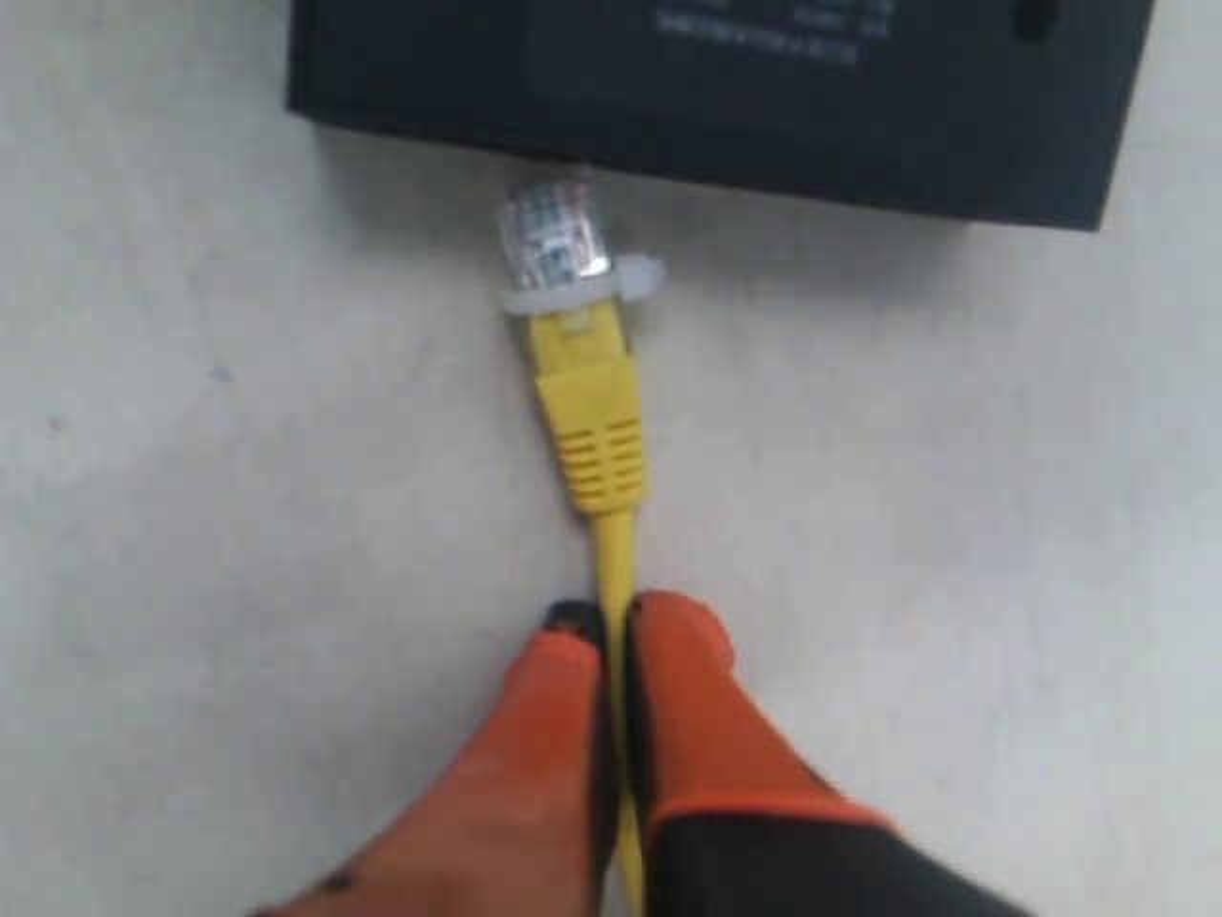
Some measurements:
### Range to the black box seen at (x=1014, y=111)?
9.2 cm.

